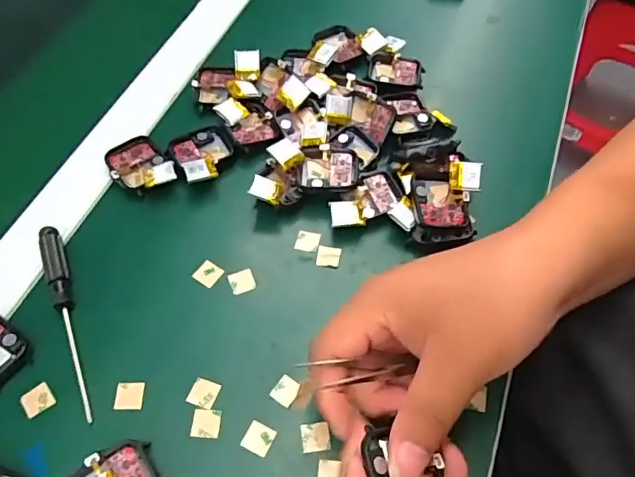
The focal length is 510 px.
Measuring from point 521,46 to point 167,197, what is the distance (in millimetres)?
699

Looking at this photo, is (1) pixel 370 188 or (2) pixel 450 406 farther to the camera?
(1) pixel 370 188

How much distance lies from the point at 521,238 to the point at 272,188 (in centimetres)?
16.9

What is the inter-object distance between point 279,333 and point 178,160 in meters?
0.151

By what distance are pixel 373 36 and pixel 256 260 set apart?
225 millimetres

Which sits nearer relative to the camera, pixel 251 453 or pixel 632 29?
pixel 251 453

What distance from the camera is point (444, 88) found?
897 mm

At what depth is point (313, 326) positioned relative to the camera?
31.6 centimetres

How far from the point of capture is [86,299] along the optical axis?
1.064 feet

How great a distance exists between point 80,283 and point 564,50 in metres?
0.846

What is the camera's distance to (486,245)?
0.824ft

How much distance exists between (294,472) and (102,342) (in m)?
0.140

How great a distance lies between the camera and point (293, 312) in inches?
12.68

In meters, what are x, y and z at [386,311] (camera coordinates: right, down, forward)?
(0.033, 0.035, 0.245)

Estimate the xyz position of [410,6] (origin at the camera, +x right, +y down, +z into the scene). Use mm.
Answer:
(135, -335, 767)

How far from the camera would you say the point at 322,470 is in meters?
0.270

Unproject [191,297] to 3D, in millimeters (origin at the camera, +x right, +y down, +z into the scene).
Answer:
(-80, 38, 328)

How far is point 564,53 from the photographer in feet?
2.848

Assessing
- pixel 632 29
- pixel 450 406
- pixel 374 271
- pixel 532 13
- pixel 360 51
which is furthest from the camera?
pixel 632 29

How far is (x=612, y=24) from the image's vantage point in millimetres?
1100

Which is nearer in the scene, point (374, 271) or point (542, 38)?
point (374, 271)

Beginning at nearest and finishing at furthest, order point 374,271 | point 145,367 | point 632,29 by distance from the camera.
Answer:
point 145,367 → point 374,271 → point 632,29

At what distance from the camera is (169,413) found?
287 mm
